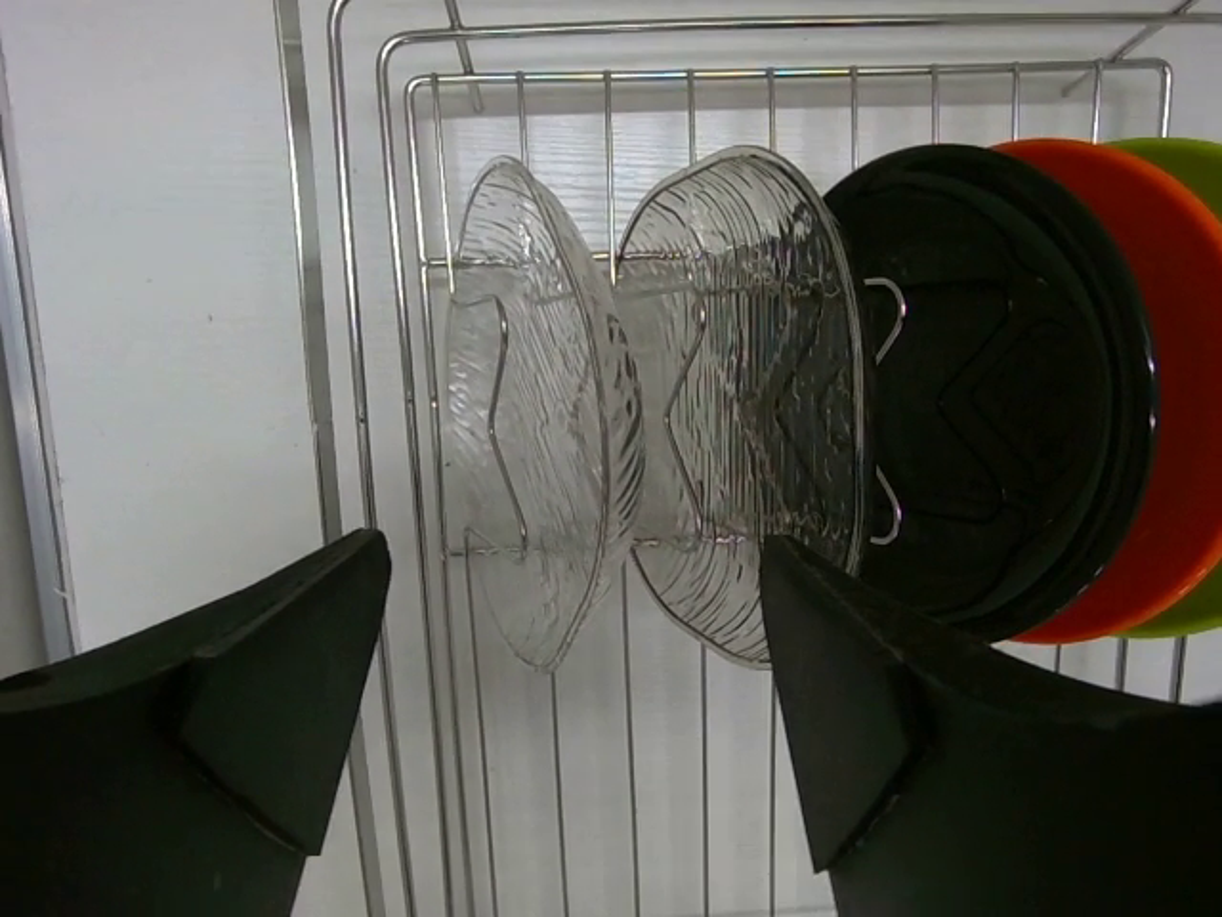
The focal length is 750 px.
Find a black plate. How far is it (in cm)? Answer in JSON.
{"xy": [993, 383], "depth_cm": 22.2}
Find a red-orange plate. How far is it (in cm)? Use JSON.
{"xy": [1188, 363], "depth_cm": 17.6}
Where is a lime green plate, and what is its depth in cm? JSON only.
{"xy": [1200, 610], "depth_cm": 20.6}
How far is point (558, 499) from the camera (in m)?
0.21
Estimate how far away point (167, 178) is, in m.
0.28
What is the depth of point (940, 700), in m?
0.07
